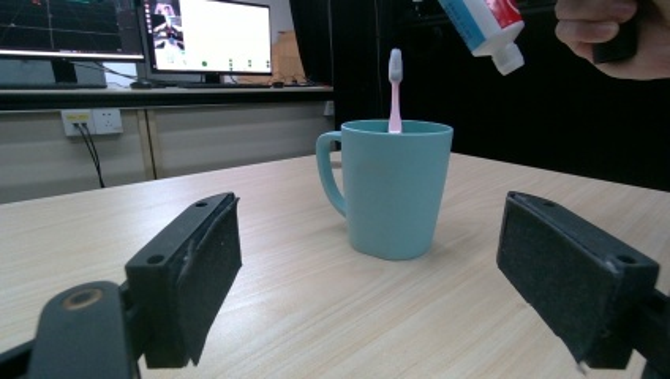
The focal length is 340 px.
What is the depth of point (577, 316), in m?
0.069
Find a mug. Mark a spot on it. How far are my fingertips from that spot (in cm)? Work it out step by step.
Where the fingertips would meet: pixel (364, 212), depth ≈ 11.4 cm
Mug: pixel (392, 187), depth ≈ 24.6 cm
Forward = object depth − fingertip depth = 24.6 − 11.4 = 13.2 cm
Right of the fingertips ≈ 3.2 cm
Down from the fingertips ≈ -0.9 cm
Straight-line distance = √(forward² + right² + down²) = √(13.2² + 3.2² + (-0.9)²) = 13.6 cm
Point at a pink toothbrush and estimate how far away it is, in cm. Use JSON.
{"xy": [395, 89], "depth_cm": 31.5}
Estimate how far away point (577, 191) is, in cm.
44.5
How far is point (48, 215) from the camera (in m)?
0.353
